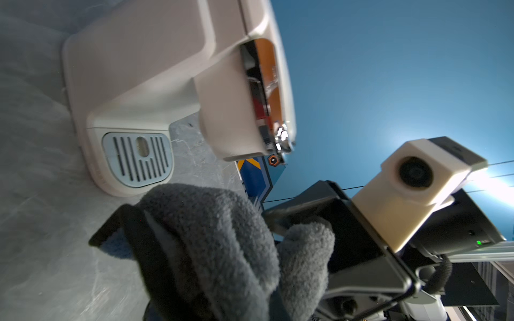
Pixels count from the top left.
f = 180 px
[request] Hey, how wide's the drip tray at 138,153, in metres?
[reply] 0.093 metres
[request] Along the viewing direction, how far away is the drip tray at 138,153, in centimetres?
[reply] 24.9 centimetres
